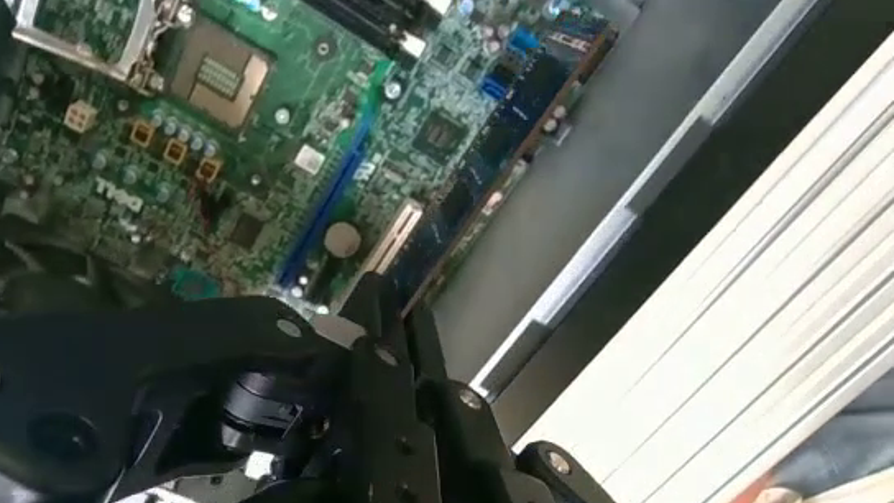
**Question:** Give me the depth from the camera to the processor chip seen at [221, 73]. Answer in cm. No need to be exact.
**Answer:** 32 centimetres

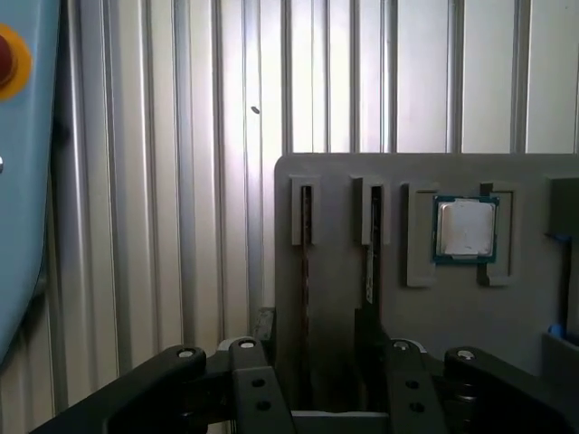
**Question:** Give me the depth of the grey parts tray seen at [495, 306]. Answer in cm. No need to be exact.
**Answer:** 21 centimetres

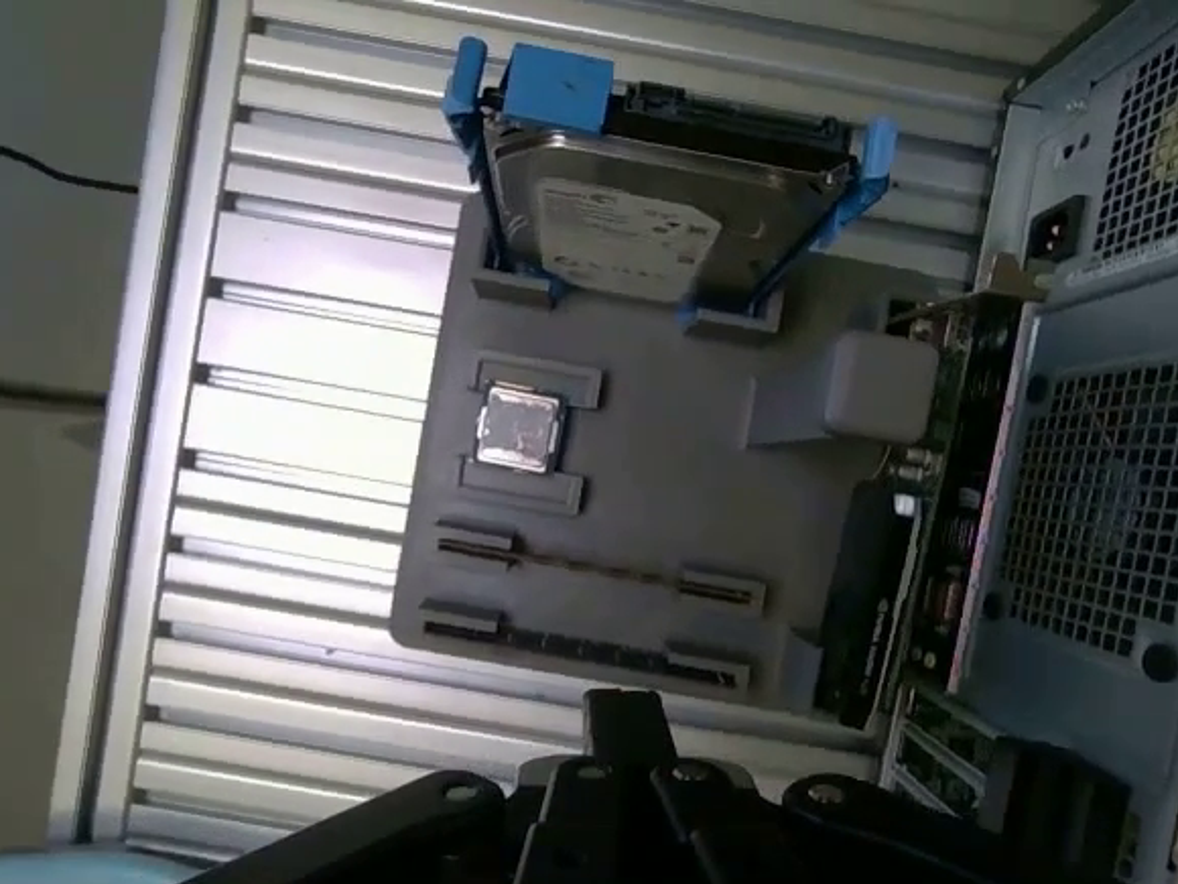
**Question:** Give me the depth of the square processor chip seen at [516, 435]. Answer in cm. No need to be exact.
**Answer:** 35 centimetres

